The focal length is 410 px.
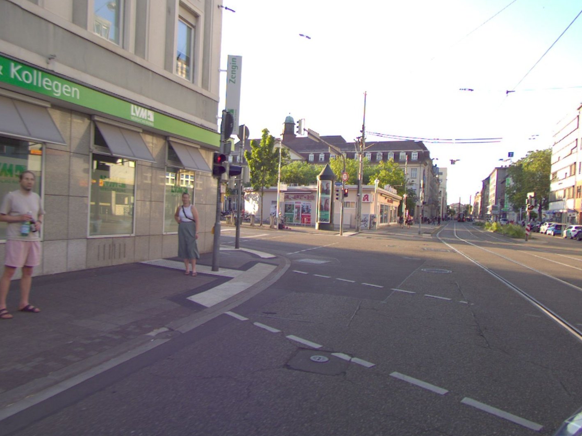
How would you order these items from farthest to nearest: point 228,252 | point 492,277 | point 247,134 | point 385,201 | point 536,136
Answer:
point 385,201, point 536,136, point 247,134, point 228,252, point 492,277

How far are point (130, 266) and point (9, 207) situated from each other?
418cm

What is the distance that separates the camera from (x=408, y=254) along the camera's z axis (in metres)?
15.3

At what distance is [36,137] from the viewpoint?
657 centimetres

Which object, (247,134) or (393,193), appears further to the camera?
(393,193)

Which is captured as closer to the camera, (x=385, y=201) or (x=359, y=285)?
(x=359, y=285)

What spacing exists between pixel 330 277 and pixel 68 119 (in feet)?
21.0

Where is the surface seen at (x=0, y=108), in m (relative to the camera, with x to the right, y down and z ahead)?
(-4.78, -1.74, 6.26)

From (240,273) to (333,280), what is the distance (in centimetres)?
207

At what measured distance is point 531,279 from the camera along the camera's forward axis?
10341 mm

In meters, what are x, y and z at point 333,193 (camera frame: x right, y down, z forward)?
(3.40, -1.93, 33.95)

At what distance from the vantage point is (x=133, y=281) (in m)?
7.52

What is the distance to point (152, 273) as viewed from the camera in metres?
8.32

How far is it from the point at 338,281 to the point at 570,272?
7.56 m

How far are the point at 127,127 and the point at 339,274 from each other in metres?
6.05

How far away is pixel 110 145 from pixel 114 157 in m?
1.91

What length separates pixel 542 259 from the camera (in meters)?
15.7

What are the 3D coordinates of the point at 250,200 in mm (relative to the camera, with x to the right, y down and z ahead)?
(-5182, -2158, 51424)

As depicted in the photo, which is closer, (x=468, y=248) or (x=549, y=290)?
(x=549, y=290)

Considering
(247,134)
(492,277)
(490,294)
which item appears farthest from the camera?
(247,134)

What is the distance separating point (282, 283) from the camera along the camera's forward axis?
828 centimetres

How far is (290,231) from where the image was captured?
2794 centimetres

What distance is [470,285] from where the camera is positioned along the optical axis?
9005 millimetres
